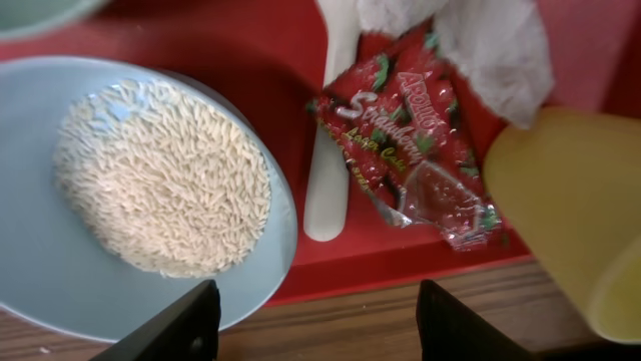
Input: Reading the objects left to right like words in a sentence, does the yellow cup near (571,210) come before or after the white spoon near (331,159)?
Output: After.
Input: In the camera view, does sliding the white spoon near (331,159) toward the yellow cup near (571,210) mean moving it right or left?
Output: Right.
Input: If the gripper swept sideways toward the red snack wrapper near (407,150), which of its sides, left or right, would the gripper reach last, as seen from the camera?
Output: Right.
